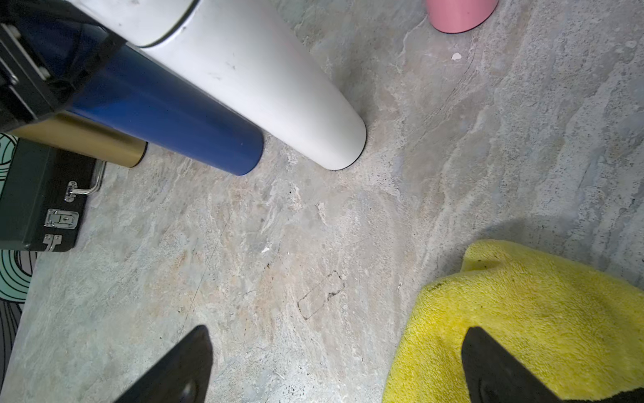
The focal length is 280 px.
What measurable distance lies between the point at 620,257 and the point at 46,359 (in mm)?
763

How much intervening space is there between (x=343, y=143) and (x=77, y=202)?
541mm

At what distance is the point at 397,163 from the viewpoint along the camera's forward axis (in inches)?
10.60

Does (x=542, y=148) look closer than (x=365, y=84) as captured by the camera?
Yes

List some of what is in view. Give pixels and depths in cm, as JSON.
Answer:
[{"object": "yellow cloth", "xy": [531, 309], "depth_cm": 16.4}]

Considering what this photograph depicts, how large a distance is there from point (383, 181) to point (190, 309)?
0.282 m

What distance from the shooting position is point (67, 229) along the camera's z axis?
0.517 meters

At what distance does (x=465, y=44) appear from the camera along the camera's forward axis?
0.257 meters

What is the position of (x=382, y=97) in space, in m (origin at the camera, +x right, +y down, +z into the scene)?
(0.065, -0.104, 0.290)

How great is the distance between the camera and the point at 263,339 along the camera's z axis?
0.306 m

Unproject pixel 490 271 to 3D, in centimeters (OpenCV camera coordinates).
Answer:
(11.0, 4.2, 18.0)

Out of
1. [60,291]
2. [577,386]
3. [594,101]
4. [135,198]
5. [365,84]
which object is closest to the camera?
[577,386]

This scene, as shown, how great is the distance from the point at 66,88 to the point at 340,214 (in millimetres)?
224

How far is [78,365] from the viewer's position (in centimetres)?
45.7

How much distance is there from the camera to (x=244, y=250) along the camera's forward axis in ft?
1.118

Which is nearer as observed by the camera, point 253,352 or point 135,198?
point 253,352

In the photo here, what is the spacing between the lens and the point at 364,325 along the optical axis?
0.848 ft

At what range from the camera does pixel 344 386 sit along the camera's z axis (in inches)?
10.15
